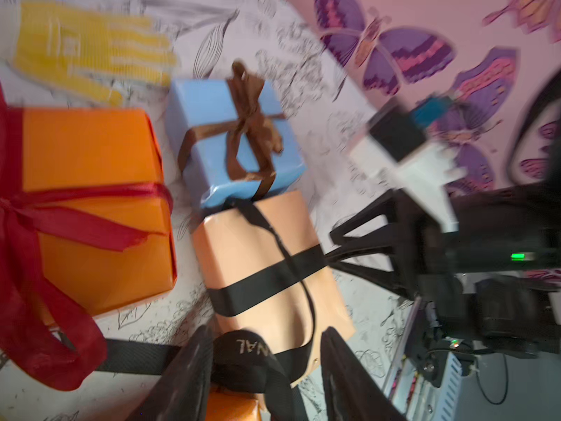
the spot at (279, 211) depth (from camera) - 26.8 centimeters
nearer item, the spot at (511, 388) vs the spot at (299, 248) - the spot at (299, 248)
the spot at (259, 280) camera range - 23.5 centimeters
distance from the spot at (236, 68) to the spot at (149, 21) - 19.4 centimeters
